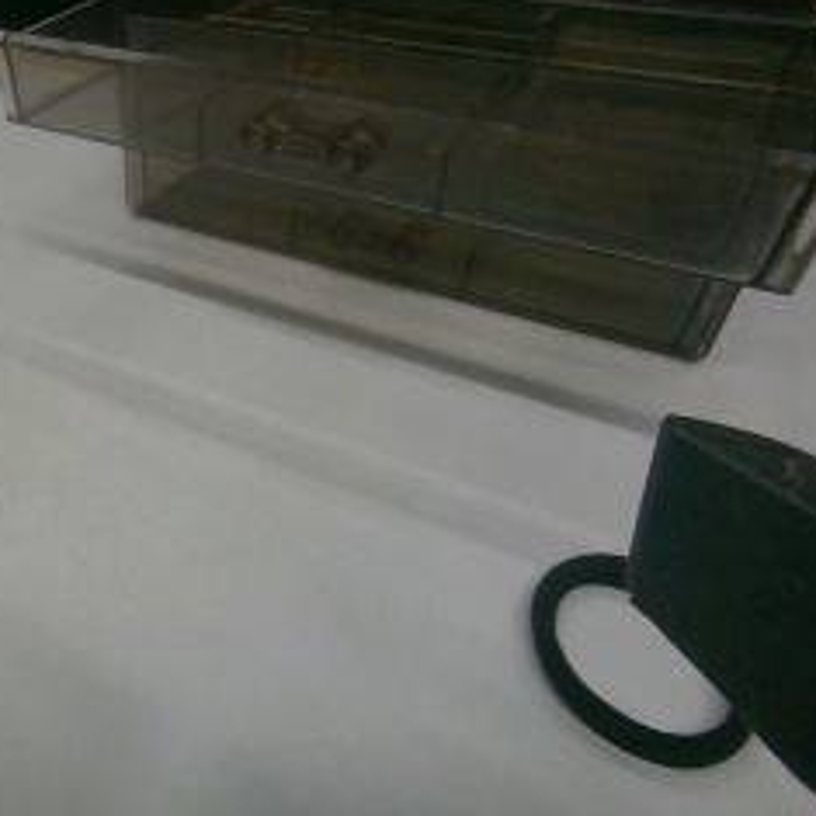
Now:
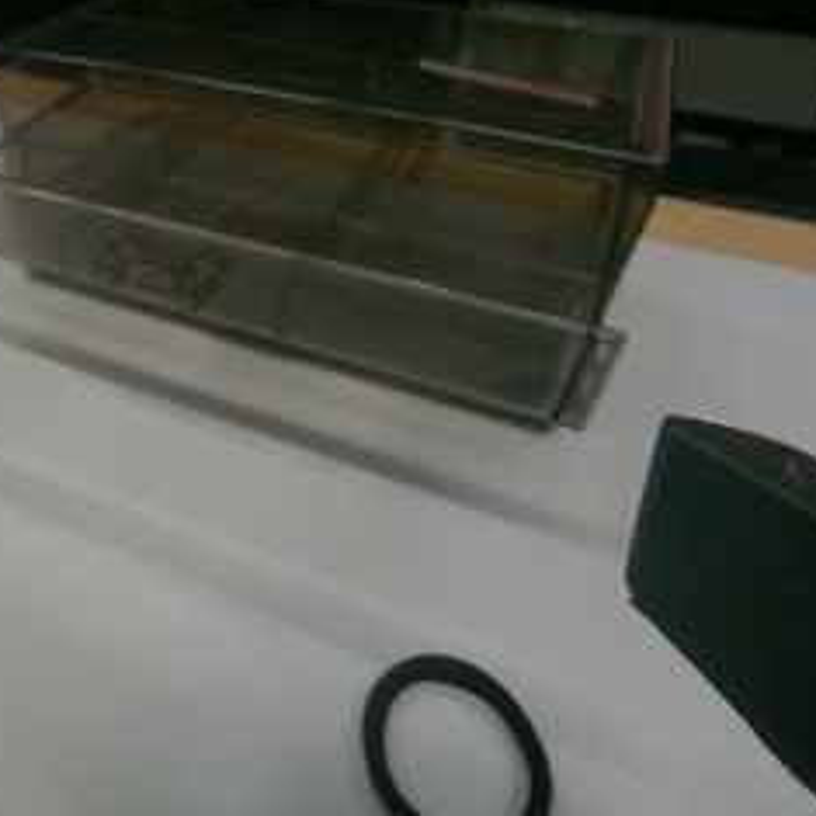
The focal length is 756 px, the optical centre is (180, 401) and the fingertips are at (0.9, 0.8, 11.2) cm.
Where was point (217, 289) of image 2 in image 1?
[371, 160]
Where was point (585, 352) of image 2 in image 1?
[805, 196]
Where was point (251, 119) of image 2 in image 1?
[389, 28]
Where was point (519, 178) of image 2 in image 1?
[686, 62]
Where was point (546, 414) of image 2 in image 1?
[746, 280]
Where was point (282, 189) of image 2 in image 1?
[430, 79]
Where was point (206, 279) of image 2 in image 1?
[363, 145]
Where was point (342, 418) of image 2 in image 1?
[469, 342]
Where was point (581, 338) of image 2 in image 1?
[805, 177]
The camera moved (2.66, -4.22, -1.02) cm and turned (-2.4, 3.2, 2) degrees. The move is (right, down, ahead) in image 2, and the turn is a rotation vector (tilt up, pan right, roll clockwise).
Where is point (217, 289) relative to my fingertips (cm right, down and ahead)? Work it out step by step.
In image 1: (371, 160)
Lens distortion: small
With the camera's turn undone = (371, 160) rotated by (2.4, -3.2, -2) degrees = (320, 122)
Disparity in y = 122 - 289 = -167 px
Pixels from centre = 122 - 401 = -279 px
Depth = (focal length * move down - pixels from centre * move ahead) / disparity = (756 * (-4.22) - (-279) * (-1.02)) / (-167) = (-3190.32 - 284.58) / (-167) = -3474.9 / (-167) = 20.8 cm
Right of the camera = (x - centre x) * depth / focal length = (217 - 180) * 20.8 / 756 = 1.0 cm
Down from the camera = (y - centre y) * depth / focal length = (289 - 401) * 20.8 / 756 = -3.1 cm
From the fingertips = (right, down, depth) - fingertips = (1.0, -3.1, 20.8) - (0.9, 0.8, 11.2) = (0.1, -3.9, 9.6) cm
Between the fingers? no
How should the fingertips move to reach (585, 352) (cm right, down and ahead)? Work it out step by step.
In image 1: (805, 196)
Lens distortion: small
With the camera's turn undone = (805, 196) rotated by (2.4, -3.2, -2) degrees = (736, 151)
Disparity in y = 151 - 352 = -201 px
Pixels from centre = 151 - 401 = -250 px
Depth = (focal length * move down - pixels from centre * move ahead) / disparity = (756 * (-4.22) - (-250) * (-1.02)) / (-201) = (-3190.32 - 255) / (-201) = -3445.32 / (-201) = 17.1 cm
Right of the camera = (x - centre x) * depth / focal length = (585 - 180) * 17.1 / 756 = 9.2 cm
Down from the camera = (y - centre y) * depth / focal length = (352 - 401) * 17.1 / 756 = -1.1 cm
From the fingertips = (right, down, depth) - fingertips = (9.2, -1.1, 17.1) - (0.9, 0.8, 11.2) = (8.3, -1.9, 5.9) cm
Between the fingers? no
